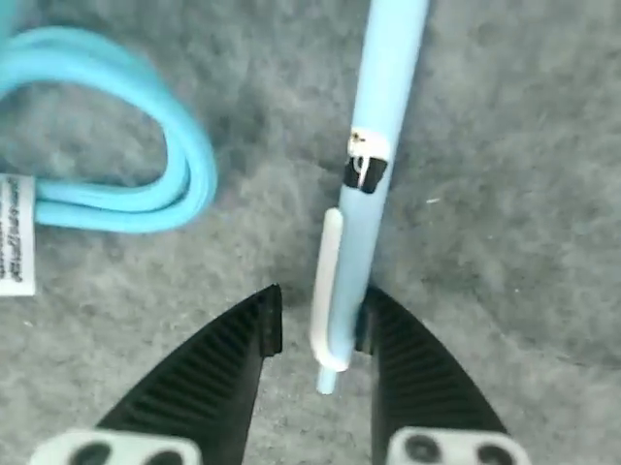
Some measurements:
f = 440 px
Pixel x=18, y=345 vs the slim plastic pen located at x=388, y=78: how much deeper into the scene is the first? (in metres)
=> 0.039 m
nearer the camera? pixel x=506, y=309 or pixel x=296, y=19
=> Pixel x=296, y=19
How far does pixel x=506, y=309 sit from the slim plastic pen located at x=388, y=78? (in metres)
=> 0.075 m
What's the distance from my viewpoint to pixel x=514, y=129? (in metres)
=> 0.106 m
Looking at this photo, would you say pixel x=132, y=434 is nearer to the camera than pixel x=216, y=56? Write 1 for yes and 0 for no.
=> 1
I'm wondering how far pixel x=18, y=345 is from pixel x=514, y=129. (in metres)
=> 0.155 m
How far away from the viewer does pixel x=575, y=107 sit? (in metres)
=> 0.104 m
